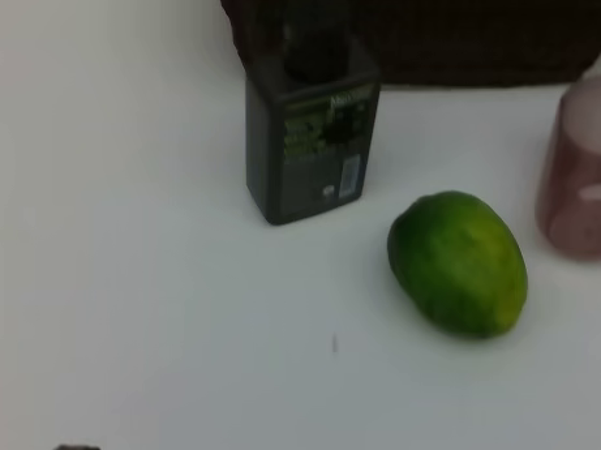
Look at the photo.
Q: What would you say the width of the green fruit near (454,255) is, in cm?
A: roughly 6.9 cm
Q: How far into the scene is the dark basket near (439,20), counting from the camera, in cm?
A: roughly 41.4 cm
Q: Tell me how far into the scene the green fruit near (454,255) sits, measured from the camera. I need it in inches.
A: roughly 13.0 in
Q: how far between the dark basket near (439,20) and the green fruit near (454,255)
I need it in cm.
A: roughly 14.8 cm
